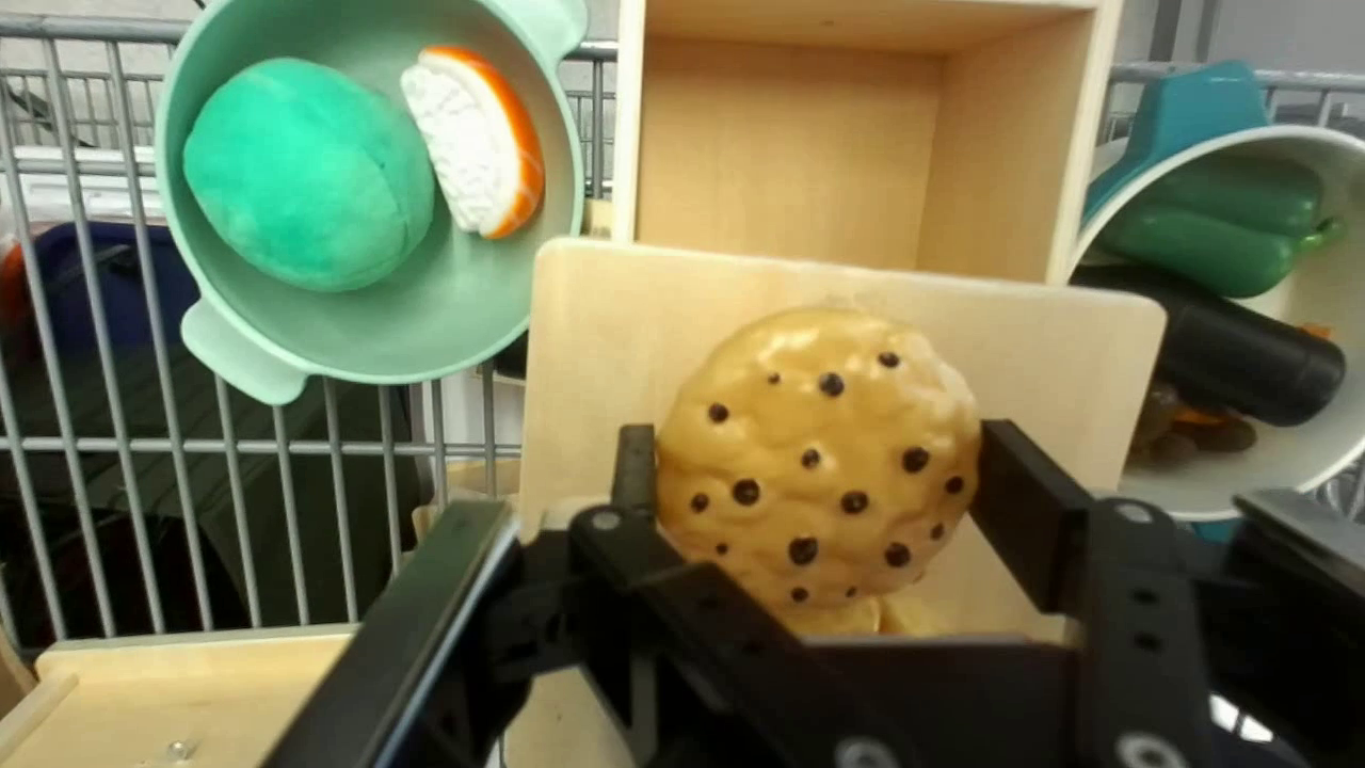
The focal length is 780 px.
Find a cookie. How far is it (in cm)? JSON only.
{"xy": [822, 425], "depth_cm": 14.9}
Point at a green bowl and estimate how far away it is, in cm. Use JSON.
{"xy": [419, 326], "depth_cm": 26.3}
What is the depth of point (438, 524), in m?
0.117
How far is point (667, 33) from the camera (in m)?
0.236
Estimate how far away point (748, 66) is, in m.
0.250
